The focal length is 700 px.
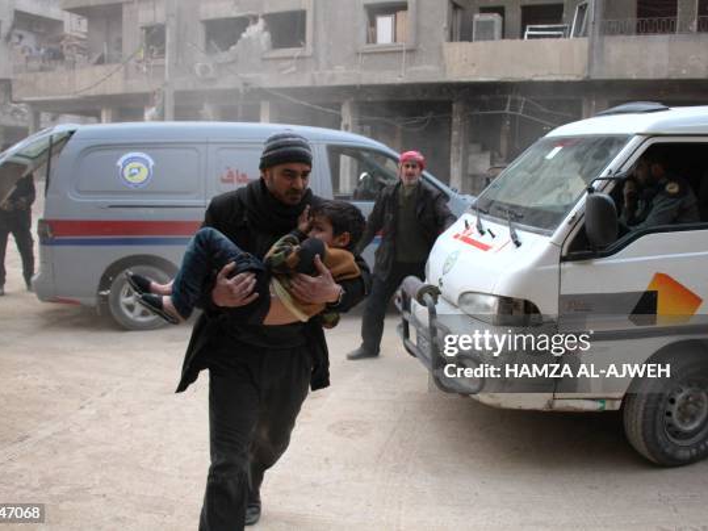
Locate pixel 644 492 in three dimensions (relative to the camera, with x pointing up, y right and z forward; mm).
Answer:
(-1128, 1445, 3465)

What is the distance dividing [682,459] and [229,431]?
2536 millimetres

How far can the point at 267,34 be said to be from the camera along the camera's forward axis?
804 inches

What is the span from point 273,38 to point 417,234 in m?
17.7

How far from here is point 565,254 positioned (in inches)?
138

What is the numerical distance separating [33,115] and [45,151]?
23.8 metres

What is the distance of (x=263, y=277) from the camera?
7.76 feet

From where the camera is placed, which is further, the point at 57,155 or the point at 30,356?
the point at 57,155

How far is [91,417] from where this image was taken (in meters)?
4.41

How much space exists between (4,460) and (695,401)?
369cm

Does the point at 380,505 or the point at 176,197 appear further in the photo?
the point at 176,197

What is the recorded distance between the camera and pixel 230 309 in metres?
2.47

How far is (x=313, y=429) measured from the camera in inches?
167

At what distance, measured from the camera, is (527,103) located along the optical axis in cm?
1774

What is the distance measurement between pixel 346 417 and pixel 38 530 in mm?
1942

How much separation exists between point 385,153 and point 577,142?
3297 millimetres

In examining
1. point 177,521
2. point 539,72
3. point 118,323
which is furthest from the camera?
point 539,72

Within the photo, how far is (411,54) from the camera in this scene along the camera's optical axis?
1831 cm

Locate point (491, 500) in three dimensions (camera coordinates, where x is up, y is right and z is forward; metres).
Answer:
(-1.14, 0.67, 3.39)

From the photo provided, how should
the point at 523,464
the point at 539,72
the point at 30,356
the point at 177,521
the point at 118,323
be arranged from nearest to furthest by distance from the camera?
the point at 177,521 → the point at 523,464 → the point at 30,356 → the point at 118,323 → the point at 539,72

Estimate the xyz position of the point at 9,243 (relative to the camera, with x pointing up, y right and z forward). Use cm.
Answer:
(38, -608, 1233)

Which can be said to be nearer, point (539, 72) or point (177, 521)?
point (177, 521)

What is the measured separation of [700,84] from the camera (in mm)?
16180
